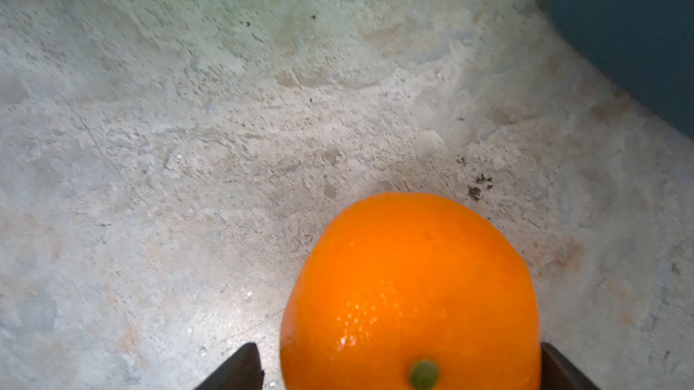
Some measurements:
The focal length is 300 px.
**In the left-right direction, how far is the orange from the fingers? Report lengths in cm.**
For the orange: 0.3cm right.

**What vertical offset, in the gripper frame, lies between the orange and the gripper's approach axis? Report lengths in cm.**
Moving 3.3cm up aligns it.

